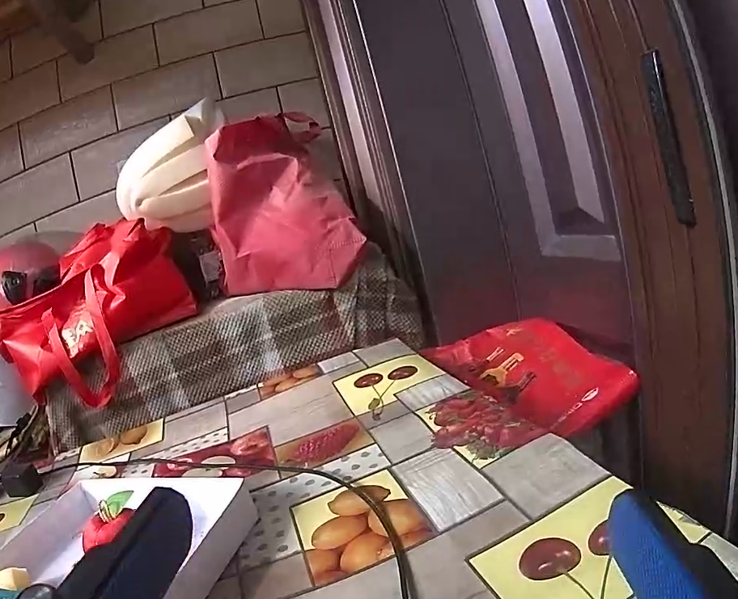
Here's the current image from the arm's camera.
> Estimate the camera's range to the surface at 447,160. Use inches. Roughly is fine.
Approx. 34 in
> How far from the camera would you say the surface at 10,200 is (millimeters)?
Approx. 1010 mm
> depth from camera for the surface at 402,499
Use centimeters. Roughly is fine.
Approx. 38 cm
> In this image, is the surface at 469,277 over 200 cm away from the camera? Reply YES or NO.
NO
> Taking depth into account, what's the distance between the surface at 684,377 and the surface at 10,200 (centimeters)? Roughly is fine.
Approx. 139 cm
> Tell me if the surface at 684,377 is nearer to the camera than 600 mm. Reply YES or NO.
YES
